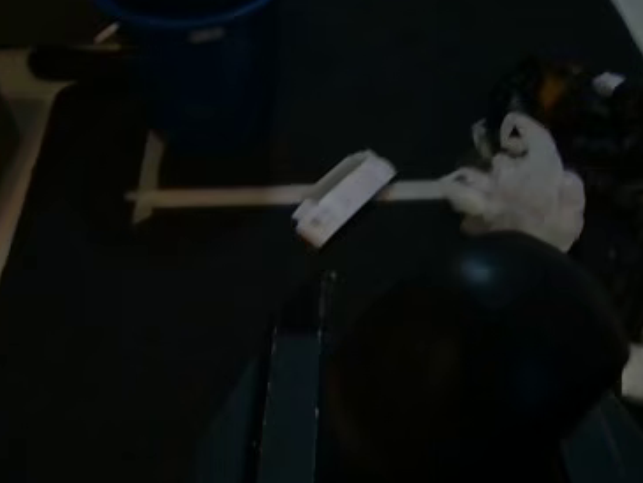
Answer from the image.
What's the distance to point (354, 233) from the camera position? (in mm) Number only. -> 851
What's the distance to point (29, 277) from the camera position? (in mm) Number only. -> 826
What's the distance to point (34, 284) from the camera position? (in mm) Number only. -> 819
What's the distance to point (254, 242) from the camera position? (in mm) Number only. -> 846
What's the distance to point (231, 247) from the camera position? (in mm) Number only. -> 844
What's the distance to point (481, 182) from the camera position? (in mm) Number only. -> 839
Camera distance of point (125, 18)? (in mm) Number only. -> 766
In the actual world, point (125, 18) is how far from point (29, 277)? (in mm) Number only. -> 310
